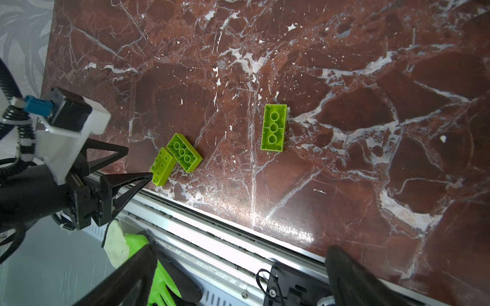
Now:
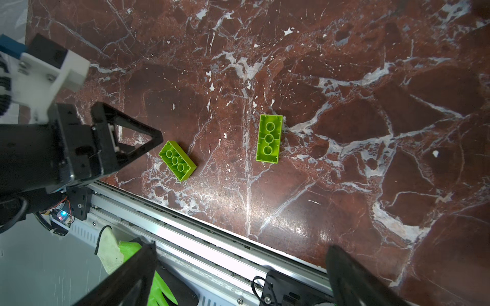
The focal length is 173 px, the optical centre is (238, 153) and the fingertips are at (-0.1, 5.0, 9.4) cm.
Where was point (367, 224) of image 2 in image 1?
[374, 212]
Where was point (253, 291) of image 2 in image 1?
[257, 285]
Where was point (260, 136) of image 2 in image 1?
[265, 126]
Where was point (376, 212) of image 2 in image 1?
[383, 200]
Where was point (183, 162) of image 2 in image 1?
[190, 153]
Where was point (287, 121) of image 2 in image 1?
[291, 112]
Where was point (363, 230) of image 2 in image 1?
[370, 219]
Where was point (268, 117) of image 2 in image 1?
[272, 107]
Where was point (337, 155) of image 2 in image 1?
[342, 143]
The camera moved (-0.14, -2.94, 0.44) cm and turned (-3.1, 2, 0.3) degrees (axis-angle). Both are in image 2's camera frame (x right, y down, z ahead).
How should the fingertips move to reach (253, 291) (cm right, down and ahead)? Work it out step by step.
Match in image 1: (257, 285)
Lens distortion: small
With the camera's turn undone = (257, 285) rotated by (3.1, -2, -0.3) degrees = (251, 270)
Shift in y = 270 - 291 = -21 px
Pixels from centre = 270 - 153 = 117 px
Depth = (focal length × move down - pixels from centre × move ahead) / shift = (173 × (-2.94) - 117 × 0.44) / (-21) = (-508.62 - 51.48) / (-21) = -560.1 / (-21) = 26.7 cm
Right of the camera ≈ 2.3 cm
Down from the camera ≈ 19.9 cm
From the fingertips = (right, down, depth) - fingertips = (2.3, 19.9, 26.7) - (-0.1, 5.0, 9.4) = (2.4, 14.9, 17.3) cm
Between the fingers? no
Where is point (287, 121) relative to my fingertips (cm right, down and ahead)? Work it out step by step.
Match in image 1: (291, 112)
Lens distortion: small
With the camera's turn undone = (291, 112) rotated by (3.1, -2, -0.3) degrees = (285, 102)
Shift in y = 102 - 121 = -19 px
Pixels from centre = 102 - 153 = -51 px
Depth = (focal length × move down - pixels from centre × move ahead) / shift = (173 × (-2.94) - (-51) × 0.44) / (-19) = (-508.62 - (-22.44)) / (-19) = -486.18 / (-19) = 25.6 cm
Right of the camera ≈ 7.3 cm
Down from the camera ≈ -4.5 cm
From the fingertips = (right, down, depth) - fingertips = (7.3, -4.5, 25.6) - (-0.1, 5.0, 9.4) = (7.4, -9.5, 16.2) cm
Between the fingers? no
